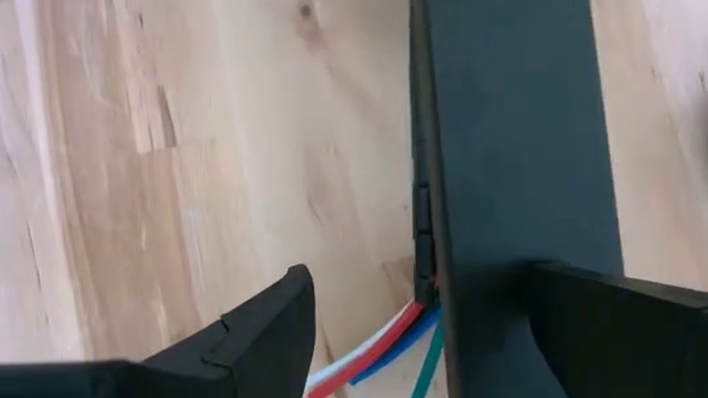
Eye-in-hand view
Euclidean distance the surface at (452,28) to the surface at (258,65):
4.0 inches
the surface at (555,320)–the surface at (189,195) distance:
5.9 inches
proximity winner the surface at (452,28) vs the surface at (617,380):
the surface at (617,380)
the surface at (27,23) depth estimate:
7.9 inches
